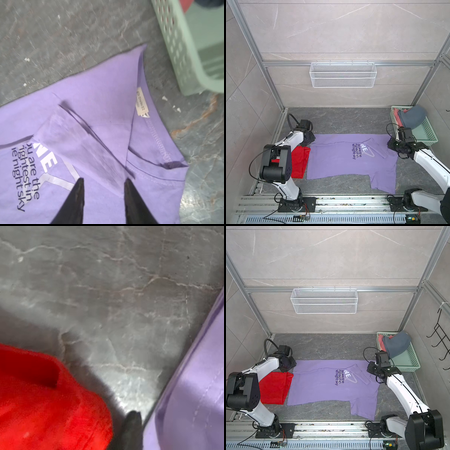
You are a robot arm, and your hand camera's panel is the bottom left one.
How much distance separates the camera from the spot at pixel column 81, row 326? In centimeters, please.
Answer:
The spot at pixel column 81, row 326 sits about 13.4 cm away.
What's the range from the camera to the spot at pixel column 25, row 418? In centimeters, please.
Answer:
Its depth is about 11.5 cm.
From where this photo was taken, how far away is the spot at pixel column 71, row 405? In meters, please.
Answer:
0.120 m.
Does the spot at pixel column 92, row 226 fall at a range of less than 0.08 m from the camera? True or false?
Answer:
False
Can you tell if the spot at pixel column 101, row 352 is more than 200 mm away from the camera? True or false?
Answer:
False
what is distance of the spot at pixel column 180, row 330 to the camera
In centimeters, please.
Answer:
Roughly 13.0 cm from the viewpoint.
